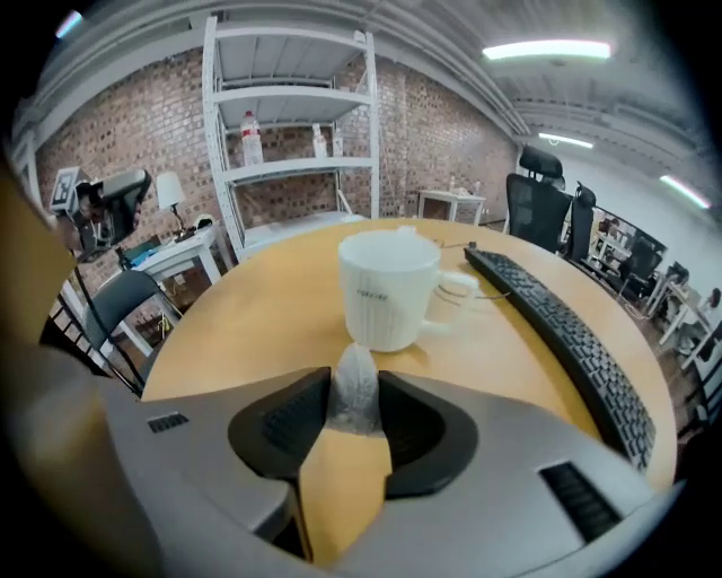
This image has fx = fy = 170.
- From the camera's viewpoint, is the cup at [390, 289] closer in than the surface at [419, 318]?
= yes
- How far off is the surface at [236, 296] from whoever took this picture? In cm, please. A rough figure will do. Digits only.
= 26
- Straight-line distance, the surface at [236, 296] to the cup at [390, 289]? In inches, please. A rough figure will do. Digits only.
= 11
